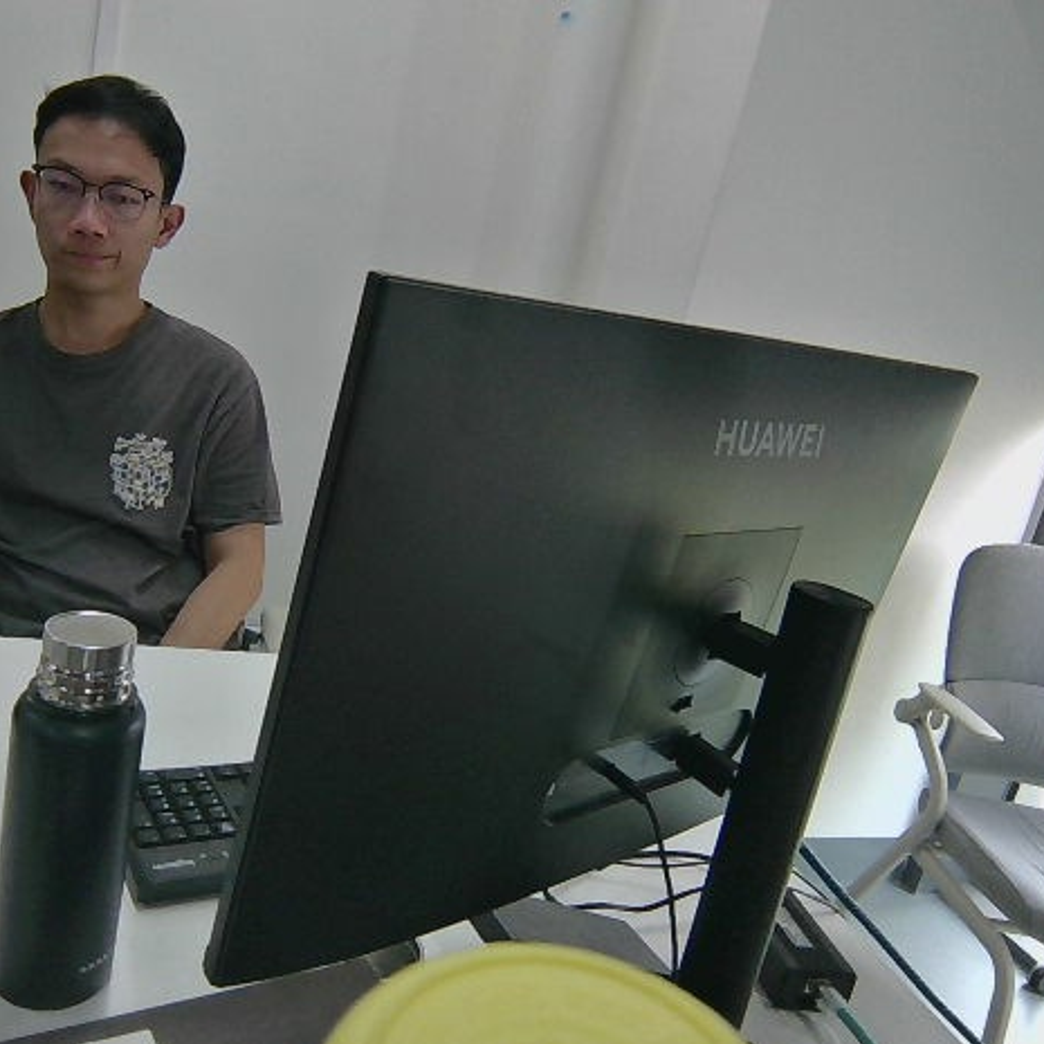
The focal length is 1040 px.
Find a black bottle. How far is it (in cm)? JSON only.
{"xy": [75, 753], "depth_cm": 54.7}
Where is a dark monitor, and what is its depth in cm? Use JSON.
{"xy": [564, 488], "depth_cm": 44.6}
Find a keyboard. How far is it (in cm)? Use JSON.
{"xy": [185, 825], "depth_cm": 75.5}
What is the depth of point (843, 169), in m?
1.72
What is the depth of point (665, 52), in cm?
183.4
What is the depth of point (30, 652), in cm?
99.6
